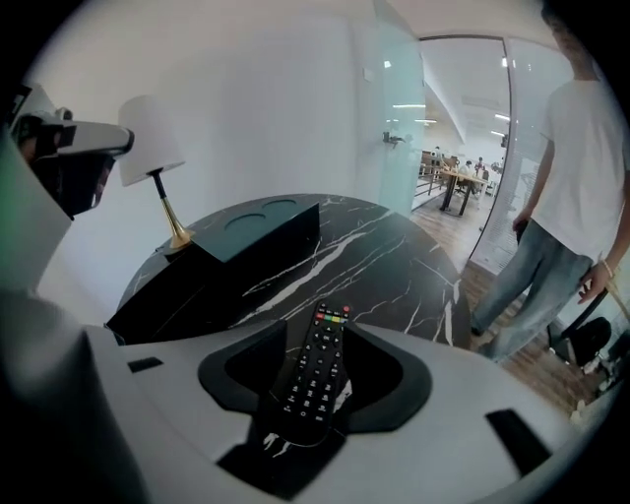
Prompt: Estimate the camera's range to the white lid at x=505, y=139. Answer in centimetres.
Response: Not in view

Prompt: Is a black remote control in the frame? Answer yes or no.
Response: Yes

